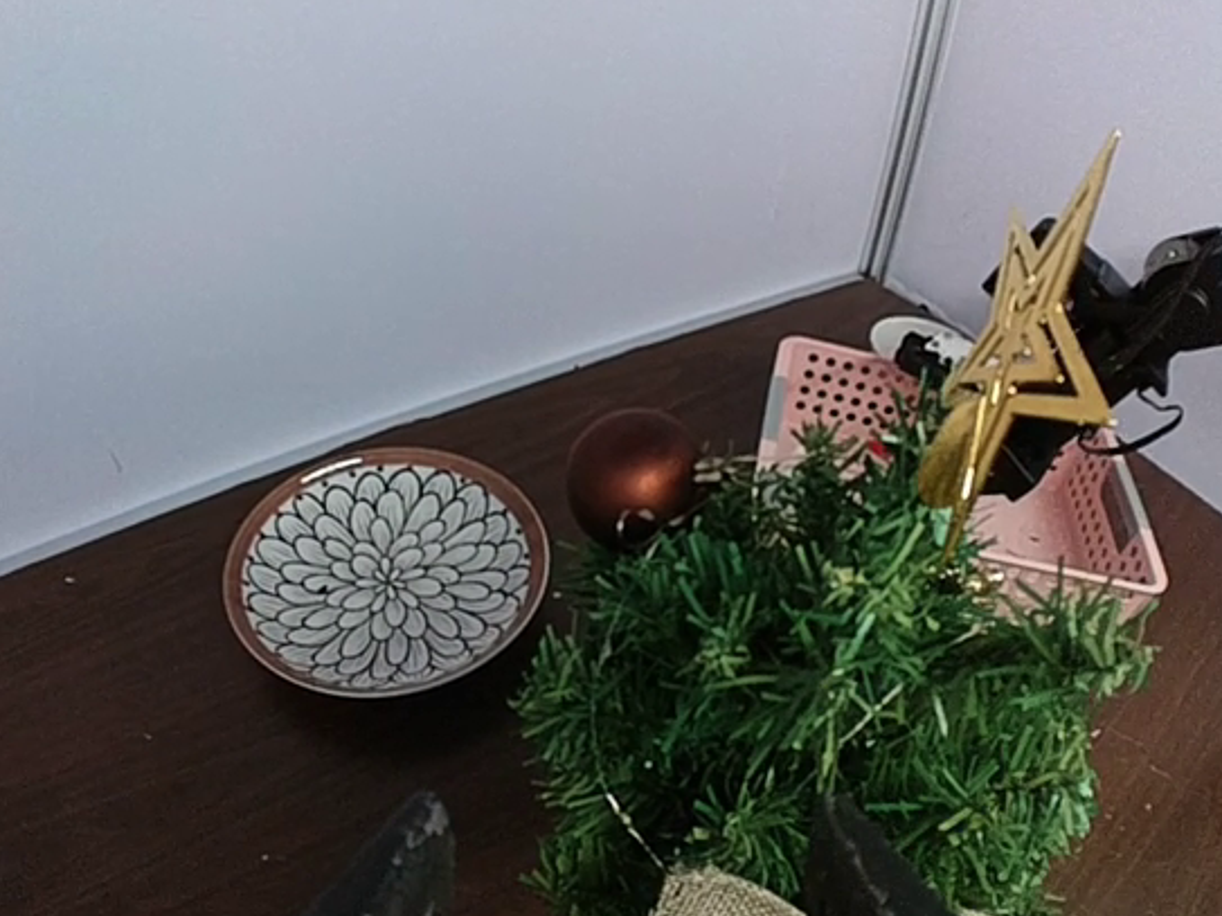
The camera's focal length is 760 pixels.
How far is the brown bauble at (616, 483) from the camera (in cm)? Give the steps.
Actual size ≈ 4.7 cm
Edge pixels: (573, 515), (690, 430)
Size in the image = √((690 - 573)² + (515 - 430)²) = 145 px
Distance = focal length · actual size / size in the image = 760 · 4.7 / 145 = 24.6 cm
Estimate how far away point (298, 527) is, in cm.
48.2
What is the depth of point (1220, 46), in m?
0.500
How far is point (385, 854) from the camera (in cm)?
7.4
